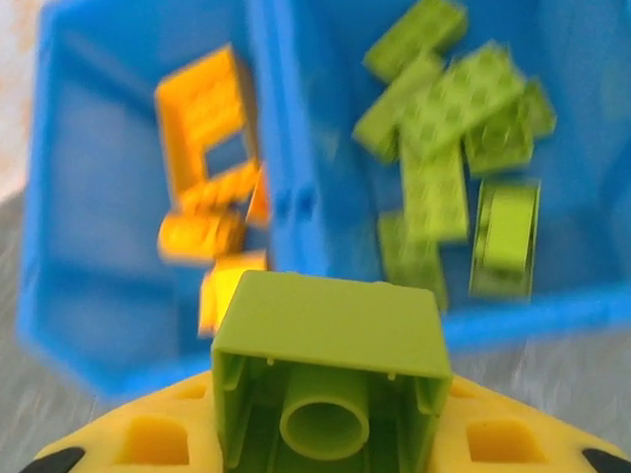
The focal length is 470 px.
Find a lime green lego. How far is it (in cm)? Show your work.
Pixel: (331, 373)
Edge pixels: (213, 382), (443, 406)
Apparent span = sqrt((443 - 213)^2 + (406 - 382)^2) = 231 px
Actual span ≈ 3.2 cm
Depth = focal length * actual span / apparent span = 470 * 3.2 / 231 = 6.5 cm
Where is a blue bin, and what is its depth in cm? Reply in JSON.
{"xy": [302, 3], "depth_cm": 24.8}
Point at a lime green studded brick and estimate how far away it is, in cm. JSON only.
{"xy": [375, 131], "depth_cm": 28.0}
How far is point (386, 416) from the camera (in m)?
0.081
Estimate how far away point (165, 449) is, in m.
0.070
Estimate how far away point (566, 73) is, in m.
0.270
